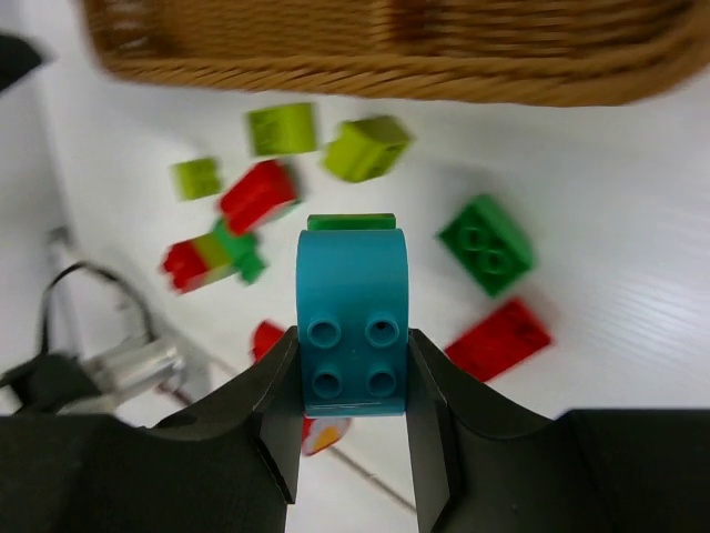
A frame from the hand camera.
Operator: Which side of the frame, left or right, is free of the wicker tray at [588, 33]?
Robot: Left
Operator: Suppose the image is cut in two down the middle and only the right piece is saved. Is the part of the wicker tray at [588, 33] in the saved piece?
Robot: Yes
